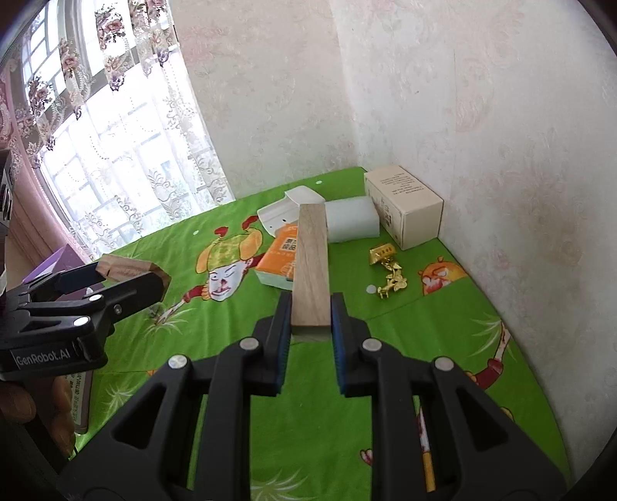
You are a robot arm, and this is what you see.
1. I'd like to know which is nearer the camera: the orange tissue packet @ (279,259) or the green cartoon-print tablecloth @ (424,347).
green cartoon-print tablecloth
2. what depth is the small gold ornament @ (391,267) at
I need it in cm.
22.7
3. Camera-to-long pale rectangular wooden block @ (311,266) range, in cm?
12.9
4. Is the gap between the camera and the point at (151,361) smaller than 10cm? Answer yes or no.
No.
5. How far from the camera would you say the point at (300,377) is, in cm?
16.6
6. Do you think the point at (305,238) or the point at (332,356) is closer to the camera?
point at (305,238)
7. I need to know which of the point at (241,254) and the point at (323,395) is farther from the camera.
point at (241,254)
